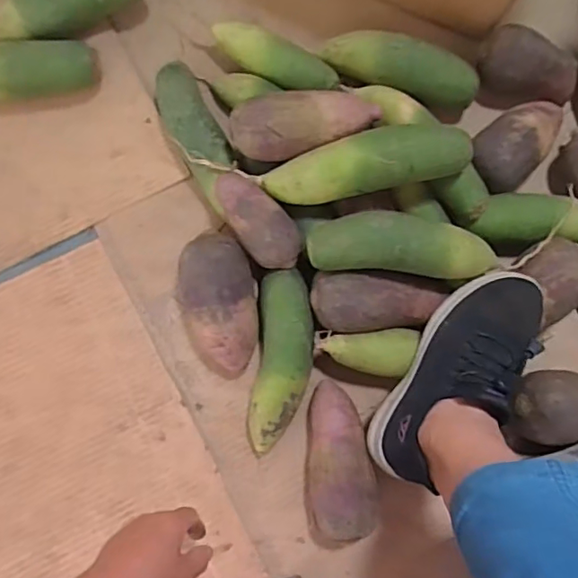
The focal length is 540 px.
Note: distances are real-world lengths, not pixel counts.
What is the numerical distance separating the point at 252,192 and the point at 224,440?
0.913 ft

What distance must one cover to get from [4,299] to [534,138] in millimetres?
622

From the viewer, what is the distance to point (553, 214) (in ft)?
2.009

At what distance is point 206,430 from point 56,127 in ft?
1.295

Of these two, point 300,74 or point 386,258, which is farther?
point 300,74

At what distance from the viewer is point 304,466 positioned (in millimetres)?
611

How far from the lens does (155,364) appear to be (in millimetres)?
623

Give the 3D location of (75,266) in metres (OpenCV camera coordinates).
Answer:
(-0.247, -0.027, 0.631)

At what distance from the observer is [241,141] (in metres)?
0.567

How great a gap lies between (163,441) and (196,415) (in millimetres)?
46

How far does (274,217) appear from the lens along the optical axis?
1.877ft

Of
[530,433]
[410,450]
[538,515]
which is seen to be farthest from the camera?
[530,433]

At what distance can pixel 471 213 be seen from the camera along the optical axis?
0.595 m

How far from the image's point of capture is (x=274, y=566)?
603mm

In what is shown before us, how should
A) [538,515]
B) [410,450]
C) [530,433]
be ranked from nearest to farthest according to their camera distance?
[538,515], [410,450], [530,433]

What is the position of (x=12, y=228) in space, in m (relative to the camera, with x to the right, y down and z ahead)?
(-0.319, -0.070, 0.626)

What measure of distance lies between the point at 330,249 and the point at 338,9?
351mm

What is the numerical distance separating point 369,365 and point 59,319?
35.6 centimetres

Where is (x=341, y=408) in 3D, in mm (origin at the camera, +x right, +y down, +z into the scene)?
(56, 128, 580)

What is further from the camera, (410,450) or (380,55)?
(380,55)

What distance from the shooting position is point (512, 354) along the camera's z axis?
539 mm

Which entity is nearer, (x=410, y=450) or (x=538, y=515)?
(x=538, y=515)

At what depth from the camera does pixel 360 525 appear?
1.809ft
